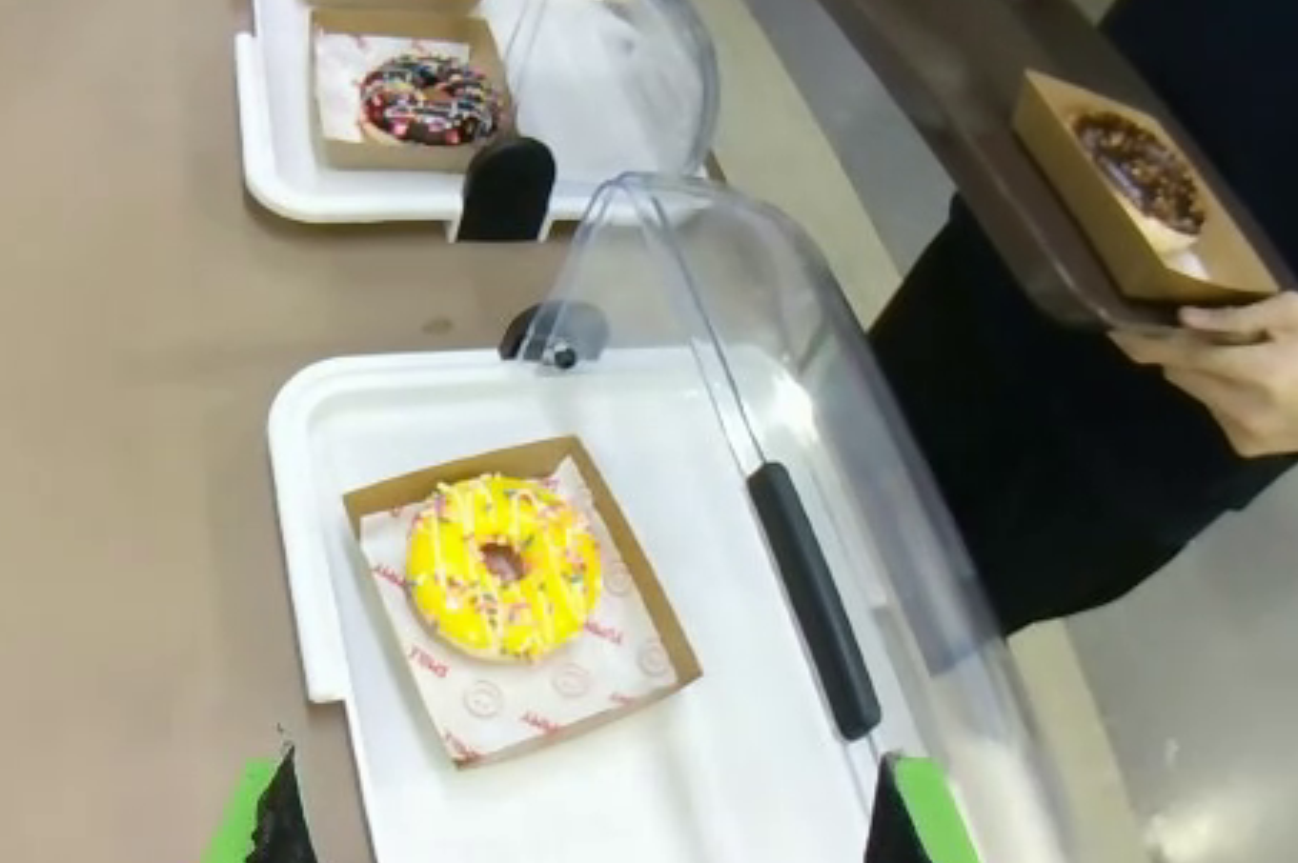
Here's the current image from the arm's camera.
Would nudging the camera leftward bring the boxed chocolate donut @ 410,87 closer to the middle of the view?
yes

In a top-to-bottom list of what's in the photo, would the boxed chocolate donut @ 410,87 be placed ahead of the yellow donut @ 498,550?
yes

